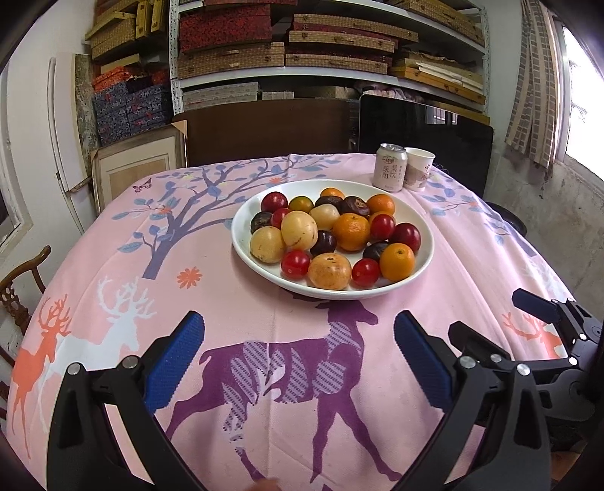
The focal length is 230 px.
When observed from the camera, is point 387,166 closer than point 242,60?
Yes

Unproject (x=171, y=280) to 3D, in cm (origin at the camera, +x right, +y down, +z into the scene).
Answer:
(-15.2, 3.8, 24.7)

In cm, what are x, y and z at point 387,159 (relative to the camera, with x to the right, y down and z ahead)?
(17.2, -17.2, 40.3)

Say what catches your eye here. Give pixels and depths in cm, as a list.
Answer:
- paper cup (417,173): 42.2 cm
- pink deer-print tablecloth (264,309): 22.0 cm
- drink can (390,171): 41.2 cm
- white plate (424,264): 21.5 cm

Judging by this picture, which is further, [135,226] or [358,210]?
[135,226]

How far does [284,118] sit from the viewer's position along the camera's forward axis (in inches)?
39.76

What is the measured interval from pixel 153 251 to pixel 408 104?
48.22 inches

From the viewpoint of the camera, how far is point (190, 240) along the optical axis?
307 mm

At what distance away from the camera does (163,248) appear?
0.965ft

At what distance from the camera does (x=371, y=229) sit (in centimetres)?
26.1

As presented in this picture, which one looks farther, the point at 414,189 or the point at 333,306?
the point at 414,189

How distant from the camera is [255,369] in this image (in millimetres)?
171

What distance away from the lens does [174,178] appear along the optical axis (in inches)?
19.59

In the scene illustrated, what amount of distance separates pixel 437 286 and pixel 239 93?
3.887ft

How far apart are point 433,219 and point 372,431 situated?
0.344 metres

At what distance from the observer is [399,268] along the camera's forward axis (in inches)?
7.89

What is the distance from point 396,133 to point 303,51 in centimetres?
63.2

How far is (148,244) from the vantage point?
0.989 feet
